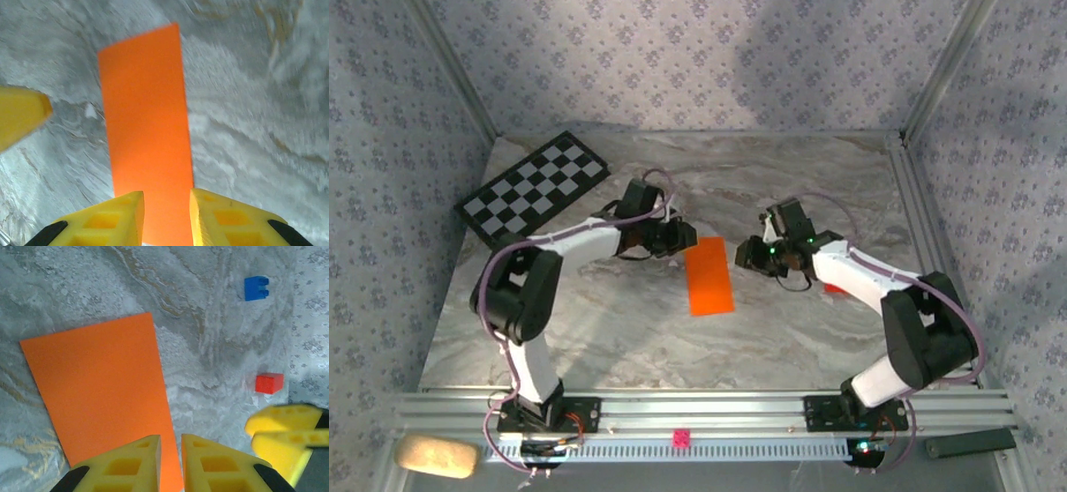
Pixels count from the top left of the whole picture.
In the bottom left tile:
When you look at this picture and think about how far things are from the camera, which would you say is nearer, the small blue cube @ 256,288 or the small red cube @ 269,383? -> small blue cube
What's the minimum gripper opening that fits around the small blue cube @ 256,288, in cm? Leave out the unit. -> 3.2
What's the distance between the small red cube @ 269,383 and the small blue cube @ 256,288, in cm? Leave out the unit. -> 16.0
